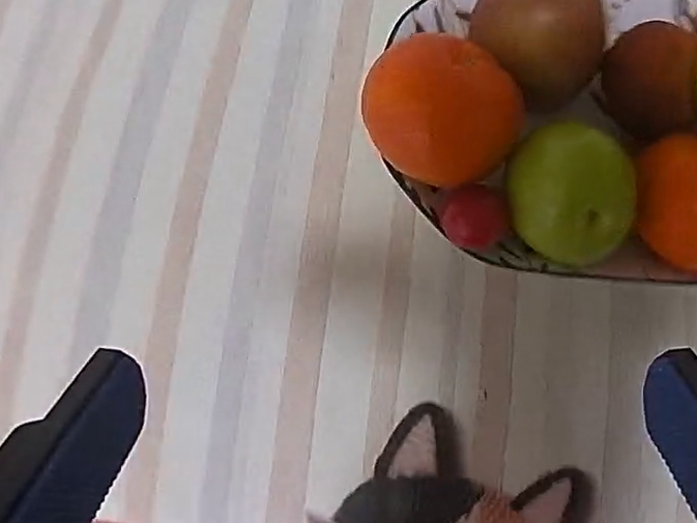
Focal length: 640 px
the big orange at column 440, row 105 grip opening: 6.2 cm.
the green apple at column 573, row 193 grip opening: 5.0 cm.
depth reading for the big orange at column 440, row 105: 23.1 cm.
the green apple at column 573, row 193 distance to camera: 22.6 cm.
